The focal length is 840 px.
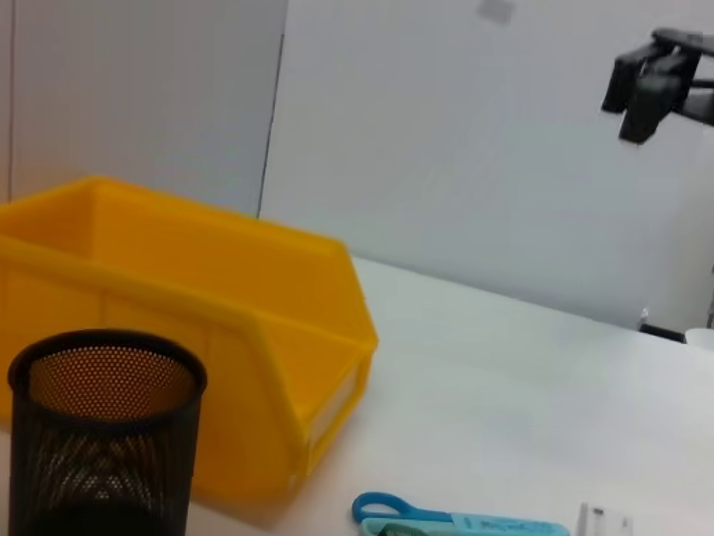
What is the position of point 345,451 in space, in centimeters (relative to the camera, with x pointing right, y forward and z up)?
(-0.7, 52.5, -11.5)

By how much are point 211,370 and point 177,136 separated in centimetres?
30.2

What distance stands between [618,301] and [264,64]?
1.363 feet

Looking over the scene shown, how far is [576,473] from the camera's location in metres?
0.553

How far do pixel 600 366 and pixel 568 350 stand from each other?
0.032 metres

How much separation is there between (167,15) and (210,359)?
30.0 centimetres

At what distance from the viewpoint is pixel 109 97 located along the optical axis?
1.836ft

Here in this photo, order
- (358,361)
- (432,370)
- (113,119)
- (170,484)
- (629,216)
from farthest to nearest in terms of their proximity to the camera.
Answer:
(629,216)
(432,370)
(113,119)
(358,361)
(170,484)

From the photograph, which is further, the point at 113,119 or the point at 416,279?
the point at 416,279

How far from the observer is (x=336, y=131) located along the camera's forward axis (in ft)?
2.787

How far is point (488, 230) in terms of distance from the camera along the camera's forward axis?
85.0 cm

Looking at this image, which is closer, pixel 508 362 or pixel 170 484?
pixel 170 484

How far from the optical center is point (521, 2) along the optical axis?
2.538 feet

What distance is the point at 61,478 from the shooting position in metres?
0.333

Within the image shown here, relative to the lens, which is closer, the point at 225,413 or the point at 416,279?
the point at 225,413

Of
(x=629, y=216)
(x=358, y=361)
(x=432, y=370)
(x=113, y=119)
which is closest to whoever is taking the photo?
(x=358, y=361)

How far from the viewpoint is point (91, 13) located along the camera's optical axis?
1.690 feet

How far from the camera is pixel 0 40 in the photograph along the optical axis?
0.442 m

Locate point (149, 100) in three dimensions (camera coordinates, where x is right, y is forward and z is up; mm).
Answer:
(-151, 612, 123)

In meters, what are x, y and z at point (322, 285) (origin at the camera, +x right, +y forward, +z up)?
(-0.022, 0.531, -0.011)

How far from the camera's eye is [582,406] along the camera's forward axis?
0.648 meters

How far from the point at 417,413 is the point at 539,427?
8.8 centimetres

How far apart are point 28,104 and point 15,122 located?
14 mm
